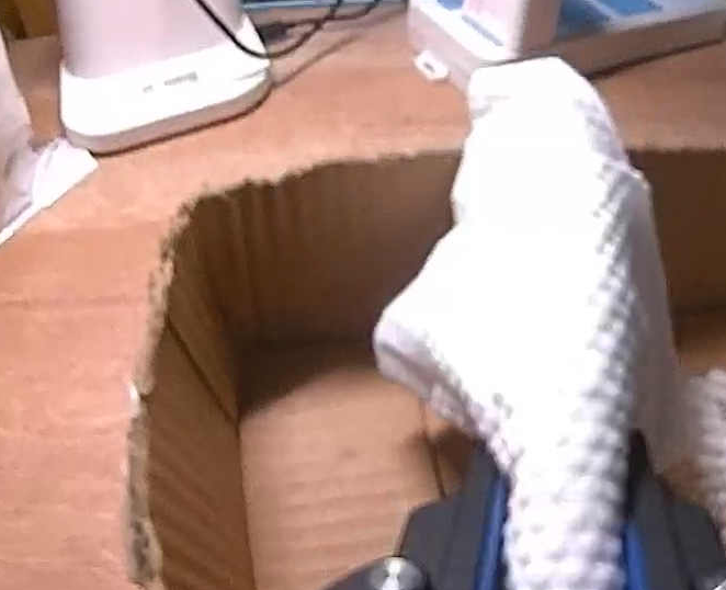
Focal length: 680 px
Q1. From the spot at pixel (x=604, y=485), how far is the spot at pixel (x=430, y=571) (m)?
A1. 0.027 m

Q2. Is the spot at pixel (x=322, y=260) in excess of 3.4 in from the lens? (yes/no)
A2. yes

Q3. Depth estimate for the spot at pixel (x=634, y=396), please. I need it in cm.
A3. 9.8 cm

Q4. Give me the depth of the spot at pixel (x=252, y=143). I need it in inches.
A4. 11.3 in

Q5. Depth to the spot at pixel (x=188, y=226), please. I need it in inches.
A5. 6.4 in

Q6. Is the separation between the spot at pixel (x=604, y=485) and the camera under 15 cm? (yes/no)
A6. yes

